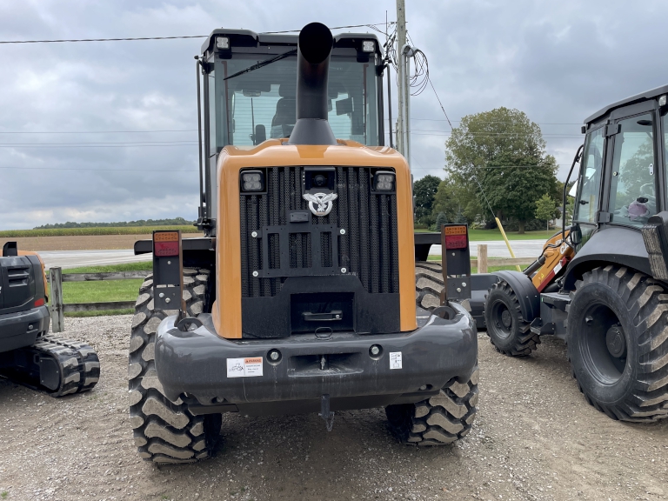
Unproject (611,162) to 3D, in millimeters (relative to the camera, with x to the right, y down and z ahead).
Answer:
(2588, -822, 5101)

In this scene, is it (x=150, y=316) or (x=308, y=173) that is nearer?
(x=308, y=173)

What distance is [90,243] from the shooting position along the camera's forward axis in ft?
155

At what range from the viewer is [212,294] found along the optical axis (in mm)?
3836

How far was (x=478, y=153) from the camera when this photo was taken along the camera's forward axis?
49293mm

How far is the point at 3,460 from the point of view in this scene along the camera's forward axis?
12.7 ft

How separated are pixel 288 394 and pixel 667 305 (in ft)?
9.95

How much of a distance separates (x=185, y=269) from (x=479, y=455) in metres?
2.38

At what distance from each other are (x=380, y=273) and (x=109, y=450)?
8.11 ft

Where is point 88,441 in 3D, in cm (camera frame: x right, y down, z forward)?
(-184, 143, 412)

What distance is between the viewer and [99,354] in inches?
274

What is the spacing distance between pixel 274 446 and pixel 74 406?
2242 millimetres

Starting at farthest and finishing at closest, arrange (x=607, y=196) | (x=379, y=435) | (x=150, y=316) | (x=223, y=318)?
(x=607, y=196)
(x=379, y=435)
(x=150, y=316)
(x=223, y=318)

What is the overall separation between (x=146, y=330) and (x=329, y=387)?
135 cm

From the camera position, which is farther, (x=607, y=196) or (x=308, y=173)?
(x=607, y=196)

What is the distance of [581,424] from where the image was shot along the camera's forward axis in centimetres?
431

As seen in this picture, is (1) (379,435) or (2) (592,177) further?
(2) (592,177)

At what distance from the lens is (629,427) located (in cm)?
419

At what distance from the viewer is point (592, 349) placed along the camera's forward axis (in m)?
4.76

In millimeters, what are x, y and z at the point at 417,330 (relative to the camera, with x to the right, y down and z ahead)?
(427, 409, 2825)

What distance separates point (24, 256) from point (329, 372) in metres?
4.17

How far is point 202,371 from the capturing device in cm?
259

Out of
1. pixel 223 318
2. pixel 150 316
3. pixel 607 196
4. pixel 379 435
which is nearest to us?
pixel 223 318
